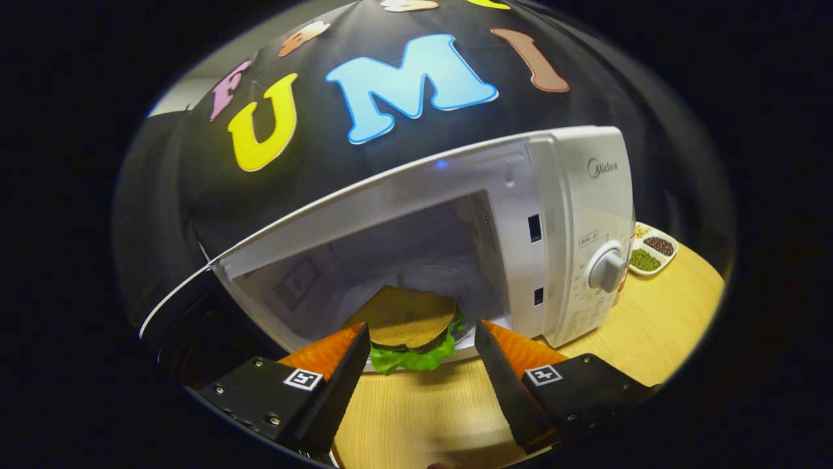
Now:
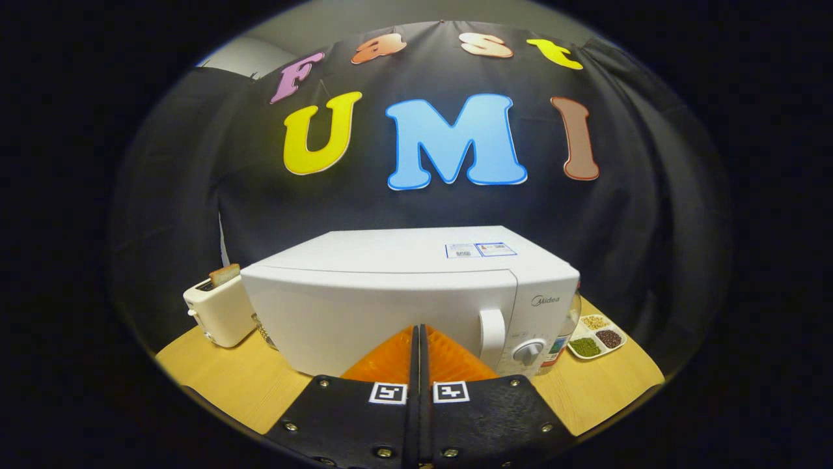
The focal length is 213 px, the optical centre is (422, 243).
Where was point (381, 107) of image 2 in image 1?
[320, 77]
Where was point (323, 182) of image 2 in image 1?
[282, 168]
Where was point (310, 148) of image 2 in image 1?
[259, 141]
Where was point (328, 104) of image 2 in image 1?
[265, 95]
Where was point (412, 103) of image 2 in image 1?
[350, 63]
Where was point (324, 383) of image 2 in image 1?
on the gripper
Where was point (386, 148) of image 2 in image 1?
[336, 109]
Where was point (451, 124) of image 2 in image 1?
[398, 66]
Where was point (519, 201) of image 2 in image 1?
[500, 119]
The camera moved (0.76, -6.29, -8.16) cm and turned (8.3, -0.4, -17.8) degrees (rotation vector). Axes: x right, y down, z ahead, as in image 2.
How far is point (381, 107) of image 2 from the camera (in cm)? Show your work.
In image 1: (320, 77)
Lens distortion: too large to triangulate
Depth by eye ~ 49.1 cm
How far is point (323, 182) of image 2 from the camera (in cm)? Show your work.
In image 1: (282, 168)
Lens distortion: too large to triangulate
Depth by eye ~ 55.6 cm
